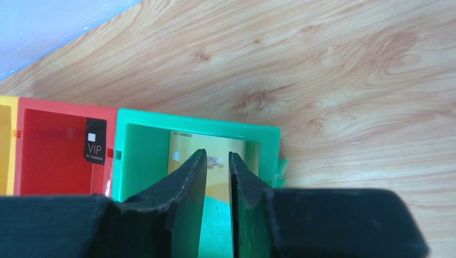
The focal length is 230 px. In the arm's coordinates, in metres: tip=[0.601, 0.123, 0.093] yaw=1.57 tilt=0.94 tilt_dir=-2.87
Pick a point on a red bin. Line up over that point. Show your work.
Red bin: at (59, 169)
Where the gripper would land: (248, 147)
Error right in the image ≈ -0.198 m
Error up in the image ≈ -0.025 m
Image right, in the arm's axes = (cos(yaw), sin(yaw)) = (cos(1.57), sin(1.57)) = (0.001, 1.000)
Image up, in the arm's axes = (-sin(yaw), cos(yaw)) = (-1.000, 0.001)
Move = error right × image right + error up × image up = -0.198 × (0.001, 1.000) + (-0.025) × (-1.000, 0.001) = (0.025, -0.198) m
New position = tip + move = (0.601, 0.123) + (0.025, -0.198) = (0.626, -0.075) m
Length of the move = √(0.025² + (-0.198)²) = 0.200 m
Already lined up (within 0.02 m)? 0.200 ≥ 0.02, so no
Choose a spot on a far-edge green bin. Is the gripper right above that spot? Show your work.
Far-edge green bin: at (135, 149)
Where the gripper would land: (248, 147)
Error right in the image ≈ -0.071 m
Error up in the image ≈ 0.002 m
Image right, in the arm's axes = (cos(yaw), sin(yaw)) = (cos(1.57), sin(1.57)) = (0.001, 1.000)
Image up, in the arm's axes = (-sin(yaw), cos(yaw)) = (-1.000, 0.001)
Move = error right × image right + error up × image up = -0.071 × (0.001, 1.000) + 0.002 × (-1.000, 0.001) = (-0.002, -0.071) m
New position = tip + move = (0.601, 0.123) + (-0.002, -0.071) = (0.599, 0.052) m
Length of the move = √((-0.002)² + (-0.071)²) = 0.071 m
Lined up (within 0.02 m)? 0.071 ≥ 0.02, so no
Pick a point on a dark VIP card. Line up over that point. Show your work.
Dark VIP card: at (95, 124)
Where the gripper would land: (248, 147)
Error right in the image ≈ -0.168 m
Error up in the image ≈ 0.023 m
Image right, in the arm's axes = (cos(yaw), sin(yaw)) = (cos(1.57), sin(1.57)) = (0.001, 1.000)
Image up, in the arm's axes = (-sin(yaw), cos(yaw)) = (-1.000, 0.001)
Move = error right × image right + error up × image up = -0.168 × (0.001, 1.000) + 0.023 × (-1.000, 0.001) = (-0.023, -0.168) m
New position = tip + move = (0.601, 0.123) + (-0.023, -0.168) = (0.578, -0.045) m
Length of the move = √((-0.023)² + (-0.168)²) = 0.170 m
Already lined up (within 0.02 m)? 0.170 ≥ 0.02, so no
